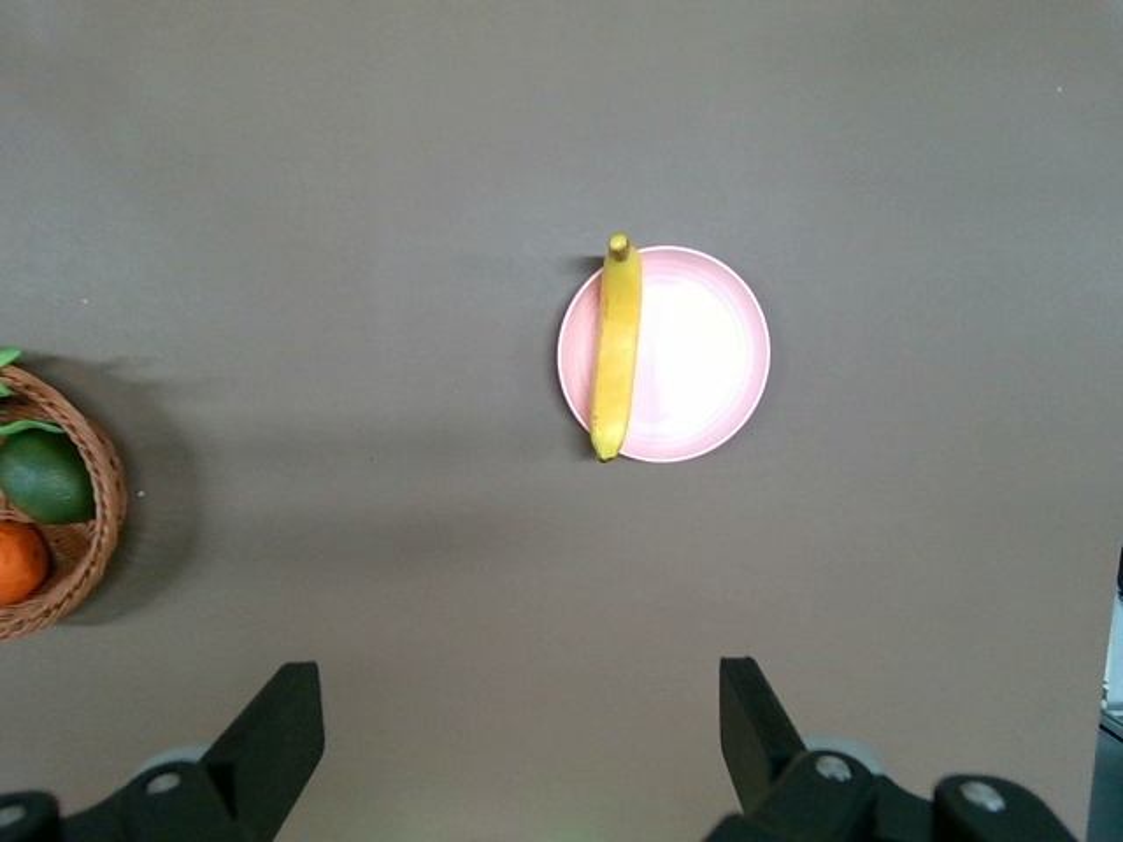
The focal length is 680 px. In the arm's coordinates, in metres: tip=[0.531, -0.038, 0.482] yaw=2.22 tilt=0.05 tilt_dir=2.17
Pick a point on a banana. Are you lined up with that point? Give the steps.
Banana: at (622, 279)
Going straight down, the gripper lands at: (523, 426)
Gap right in the image ~ 0.085 m
Gap up in the image ~ 0.130 m
Image right, in the arm's axes = (cos(yaw), sin(yaw)) = (cos(2.22), sin(2.22)) = (-0.605, 0.797)
Image up, in the arm's axes = (-sin(yaw), cos(yaw)) = (-0.797, -0.605)
Move = gap right * image right + gap up * image up = 0.085 * (-0.605, 0.797) + 0.130 * (-0.797, -0.605) = (-0.155, -0.011) m
New position = tip + move = (0.531, -0.038) + (-0.155, -0.011) = (0.376, -0.049) m
Distance to move = sqrt((-0.155)**2 + (-0.011)**2) = 0.155 m
Lined up (within 0.02 m)? 0.155 >= 0.02, so no
